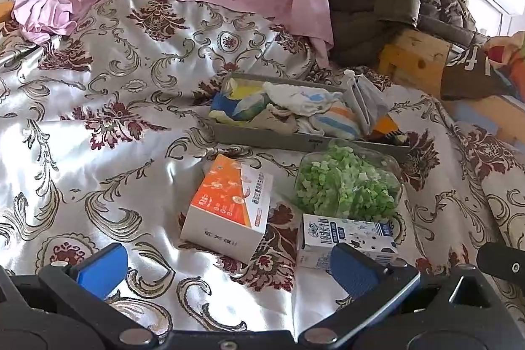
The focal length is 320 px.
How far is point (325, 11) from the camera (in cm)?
83.8
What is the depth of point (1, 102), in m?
0.33
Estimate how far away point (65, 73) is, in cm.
51.8
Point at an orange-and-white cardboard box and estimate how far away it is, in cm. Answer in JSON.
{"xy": [226, 220], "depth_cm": 29.3}
